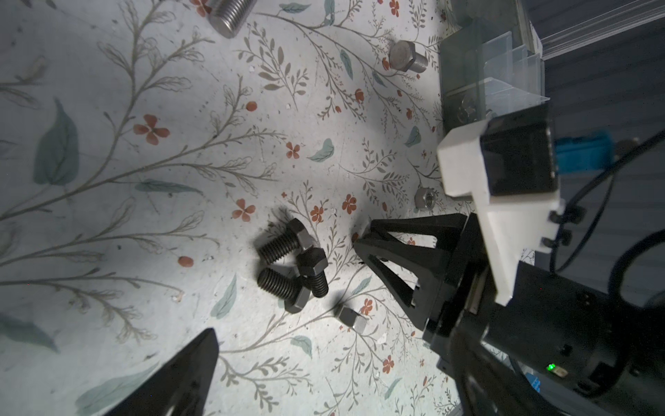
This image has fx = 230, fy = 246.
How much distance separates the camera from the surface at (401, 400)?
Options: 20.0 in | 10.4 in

10.4 in

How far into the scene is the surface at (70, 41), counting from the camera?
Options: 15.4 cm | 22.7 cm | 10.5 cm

10.5 cm

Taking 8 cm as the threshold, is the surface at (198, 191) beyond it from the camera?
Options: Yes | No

Yes

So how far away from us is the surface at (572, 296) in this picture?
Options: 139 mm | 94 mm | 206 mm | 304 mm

139 mm

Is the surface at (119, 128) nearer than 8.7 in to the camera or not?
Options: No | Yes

Yes

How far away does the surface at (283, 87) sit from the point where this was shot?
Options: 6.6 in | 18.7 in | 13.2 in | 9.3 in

6.6 in

